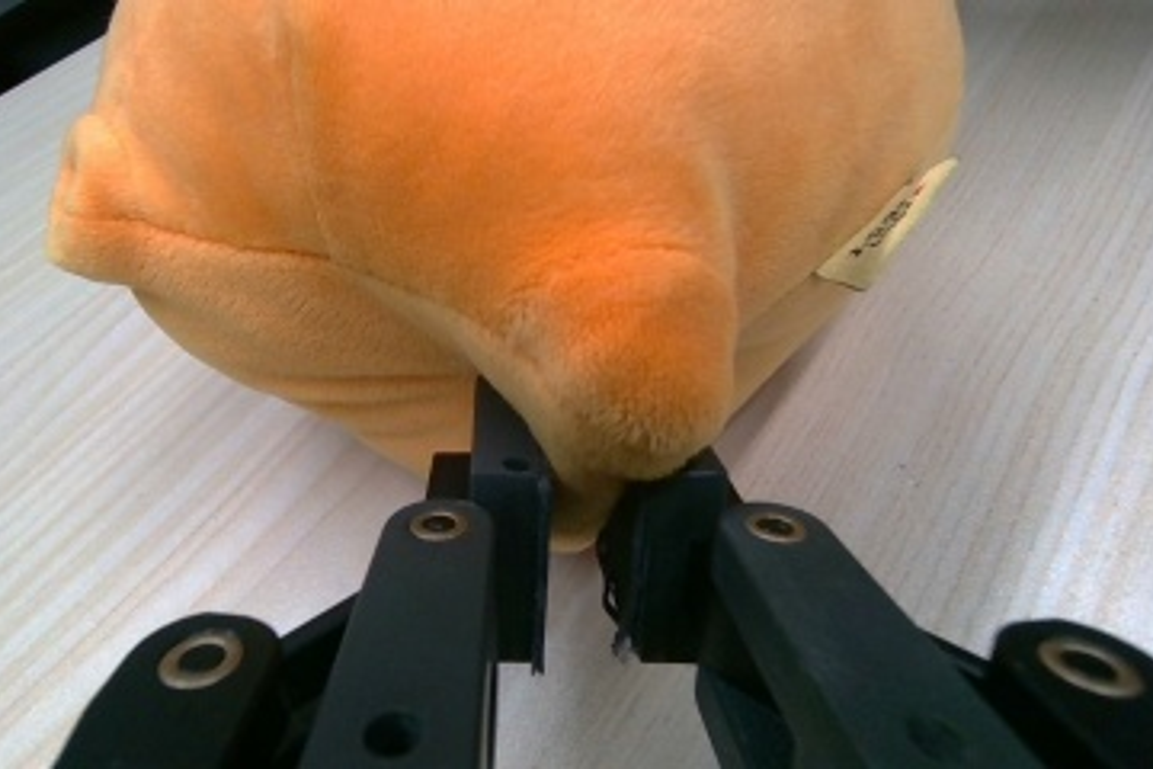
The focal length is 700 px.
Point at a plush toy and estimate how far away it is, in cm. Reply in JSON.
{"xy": [558, 197], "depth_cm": 8.1}
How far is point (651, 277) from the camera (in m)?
0.071
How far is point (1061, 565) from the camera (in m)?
0.105
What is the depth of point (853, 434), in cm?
12.7
